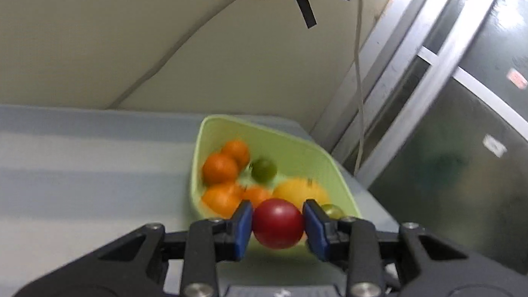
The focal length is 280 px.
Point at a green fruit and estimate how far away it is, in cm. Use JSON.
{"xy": [264, 169], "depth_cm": 33.7}
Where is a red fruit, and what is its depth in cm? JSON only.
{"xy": [278, 223], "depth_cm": 13.5}
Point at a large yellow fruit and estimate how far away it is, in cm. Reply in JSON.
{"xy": [299, 190], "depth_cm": 27.2}
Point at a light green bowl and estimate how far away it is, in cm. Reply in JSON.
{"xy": [313, 157], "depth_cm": 37.7}
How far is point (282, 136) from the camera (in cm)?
36.5
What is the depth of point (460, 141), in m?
0.424
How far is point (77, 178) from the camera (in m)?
0.221
